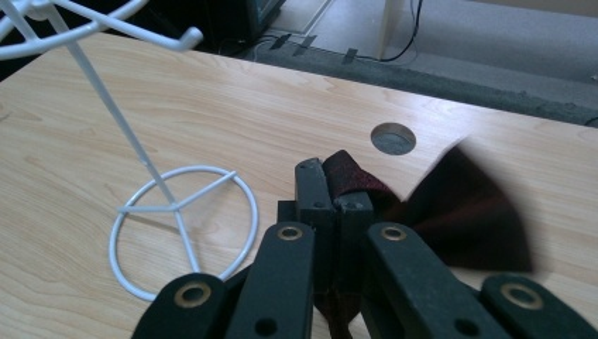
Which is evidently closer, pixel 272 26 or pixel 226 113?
pixel 226 113

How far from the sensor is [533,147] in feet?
1.07

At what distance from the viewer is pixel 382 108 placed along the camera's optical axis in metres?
0.37

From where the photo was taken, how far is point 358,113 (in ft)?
1.21

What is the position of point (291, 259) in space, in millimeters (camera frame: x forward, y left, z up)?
(63, 1, -19)

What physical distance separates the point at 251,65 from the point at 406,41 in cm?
152.2

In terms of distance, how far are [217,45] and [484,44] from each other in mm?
1444

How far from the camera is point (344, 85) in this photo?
404mm

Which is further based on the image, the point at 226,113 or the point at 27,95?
the point at 27,95

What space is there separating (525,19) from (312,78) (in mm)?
2010

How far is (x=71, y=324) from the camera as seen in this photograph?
0.24 metres

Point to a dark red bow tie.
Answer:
(459,212)

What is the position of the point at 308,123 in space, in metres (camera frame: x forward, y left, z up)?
(0.361, -0.011, 0.053)

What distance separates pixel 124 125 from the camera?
0.636 ft

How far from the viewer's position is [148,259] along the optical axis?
0.882ft

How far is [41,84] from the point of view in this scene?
0.44 metres

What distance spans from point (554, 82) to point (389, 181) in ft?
5.36

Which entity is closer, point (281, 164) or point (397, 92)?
point (281, 164)
